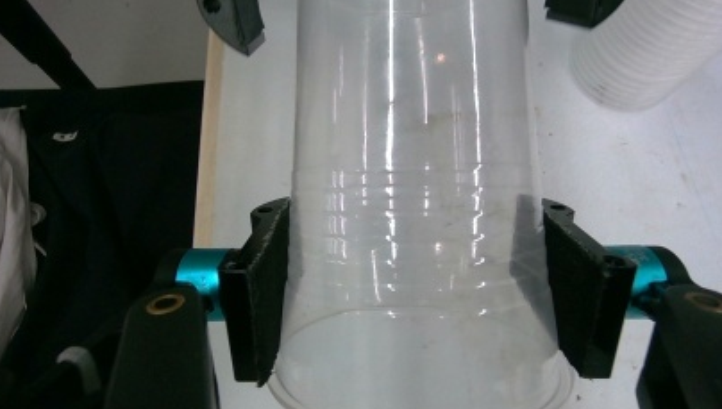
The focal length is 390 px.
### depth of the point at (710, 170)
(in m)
0.237 m or so.

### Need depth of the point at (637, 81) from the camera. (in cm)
Maybe 22.7 cm.

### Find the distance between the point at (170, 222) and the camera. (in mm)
The depth is 363 mm.

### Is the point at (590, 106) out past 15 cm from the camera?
yes

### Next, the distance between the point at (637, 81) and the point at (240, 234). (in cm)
Around 25.3 cm.

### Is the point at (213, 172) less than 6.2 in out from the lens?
no

